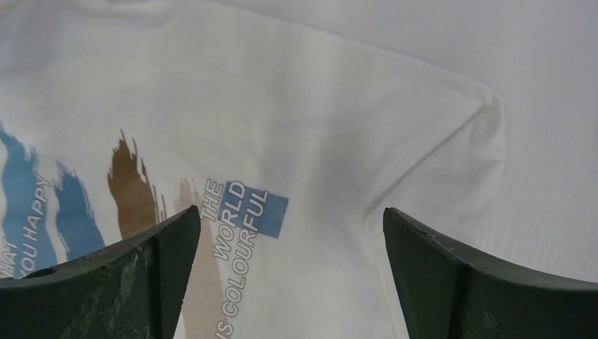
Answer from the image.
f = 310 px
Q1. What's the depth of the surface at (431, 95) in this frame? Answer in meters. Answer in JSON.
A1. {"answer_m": 0.222}

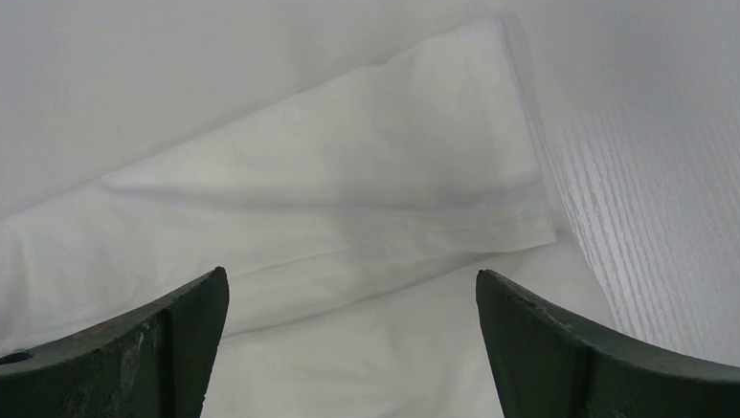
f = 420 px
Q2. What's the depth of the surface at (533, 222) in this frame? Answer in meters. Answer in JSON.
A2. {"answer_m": 0.215}

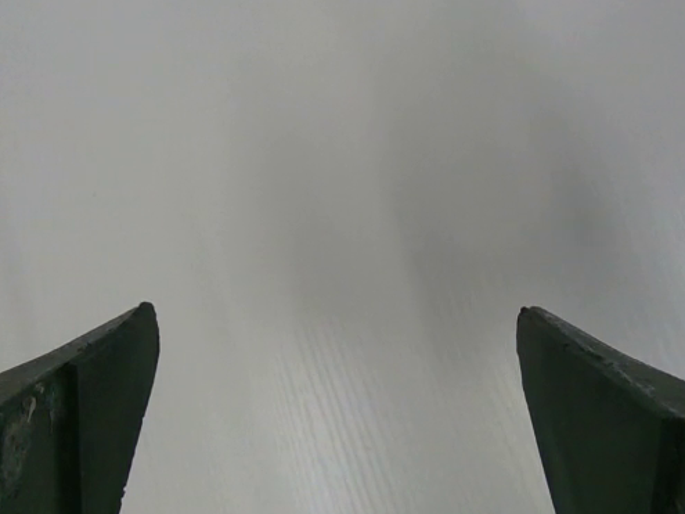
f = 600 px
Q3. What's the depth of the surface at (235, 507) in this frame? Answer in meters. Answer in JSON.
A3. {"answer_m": 0.296}

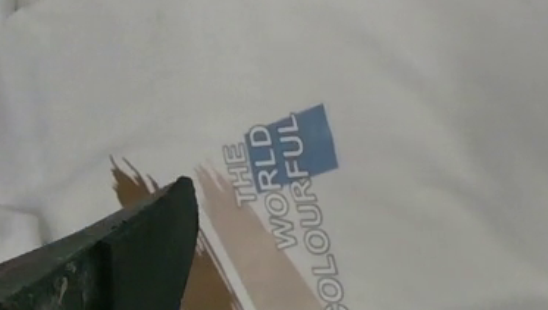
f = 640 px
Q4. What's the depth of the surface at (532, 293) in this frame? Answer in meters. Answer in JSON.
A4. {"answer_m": 0.249}

